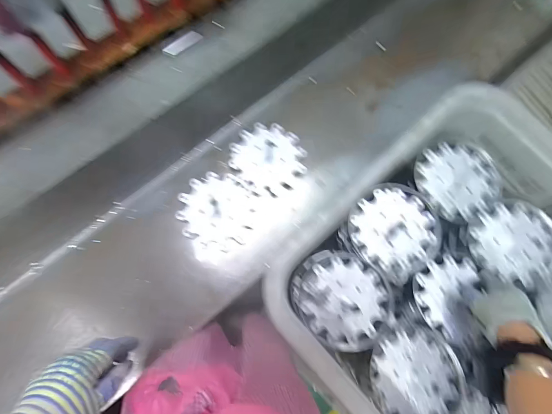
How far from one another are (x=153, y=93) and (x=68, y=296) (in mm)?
406

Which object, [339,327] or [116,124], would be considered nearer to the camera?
[116,124]

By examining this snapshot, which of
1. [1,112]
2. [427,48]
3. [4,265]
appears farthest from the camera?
[427,48]

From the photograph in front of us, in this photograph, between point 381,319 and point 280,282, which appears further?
point 381,319

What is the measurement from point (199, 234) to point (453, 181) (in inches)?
20.34

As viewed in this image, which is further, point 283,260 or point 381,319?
point 381,319

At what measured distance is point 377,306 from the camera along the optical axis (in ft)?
1.846

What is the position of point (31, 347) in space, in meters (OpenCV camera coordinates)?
(-0.446, 0.256, 0.551)

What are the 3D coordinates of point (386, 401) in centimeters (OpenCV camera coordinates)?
(18.5, 32.7, 52.9)

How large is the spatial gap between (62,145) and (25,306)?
331 millimetres

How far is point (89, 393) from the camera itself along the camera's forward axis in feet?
1.053

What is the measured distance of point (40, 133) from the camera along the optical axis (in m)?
0.448

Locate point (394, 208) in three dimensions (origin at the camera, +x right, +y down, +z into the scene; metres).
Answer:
(0.231, 0.002, 0.614)

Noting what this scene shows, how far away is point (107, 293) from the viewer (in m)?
0.570

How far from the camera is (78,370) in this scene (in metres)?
0.326

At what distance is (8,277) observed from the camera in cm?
54.9

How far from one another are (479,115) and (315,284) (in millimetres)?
461

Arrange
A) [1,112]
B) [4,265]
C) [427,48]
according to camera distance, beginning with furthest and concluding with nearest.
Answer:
[427,48], [4,265], [1,112]

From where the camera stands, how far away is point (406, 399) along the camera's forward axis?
0.531 metres

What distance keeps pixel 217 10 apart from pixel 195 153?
0.263 meters

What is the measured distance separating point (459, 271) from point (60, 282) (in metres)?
0.760

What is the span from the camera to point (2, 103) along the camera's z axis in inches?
16.89

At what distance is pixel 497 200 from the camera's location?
647 mm
